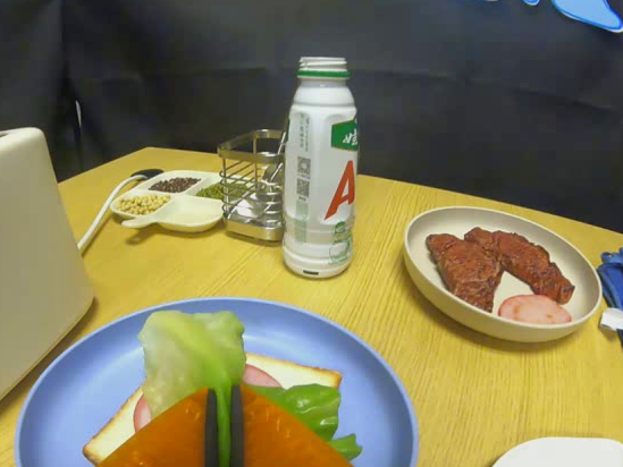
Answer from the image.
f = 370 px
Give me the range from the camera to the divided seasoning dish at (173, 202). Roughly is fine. 42 centimeters
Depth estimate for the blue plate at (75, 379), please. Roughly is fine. 17 centimeters
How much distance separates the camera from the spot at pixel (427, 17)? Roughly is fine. 47 centimeters
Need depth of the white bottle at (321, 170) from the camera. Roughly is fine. 28 centimeters
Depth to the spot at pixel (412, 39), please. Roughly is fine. 49 centimeters
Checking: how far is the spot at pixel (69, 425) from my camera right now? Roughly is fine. 15 centimeters
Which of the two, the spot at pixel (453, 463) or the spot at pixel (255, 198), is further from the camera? the spot at pixel (255, 198)
